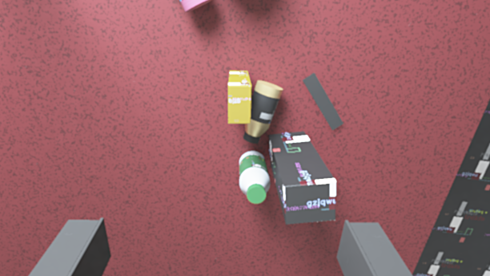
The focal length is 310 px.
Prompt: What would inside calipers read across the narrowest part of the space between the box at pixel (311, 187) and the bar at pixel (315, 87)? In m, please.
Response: 0.04

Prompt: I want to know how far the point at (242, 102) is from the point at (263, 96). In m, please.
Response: 0.11

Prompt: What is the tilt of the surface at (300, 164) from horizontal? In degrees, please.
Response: 90

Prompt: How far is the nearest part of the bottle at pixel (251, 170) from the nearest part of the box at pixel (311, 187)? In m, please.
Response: 0.01

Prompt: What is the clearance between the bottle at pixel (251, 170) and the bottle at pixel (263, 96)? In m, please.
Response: 0.03

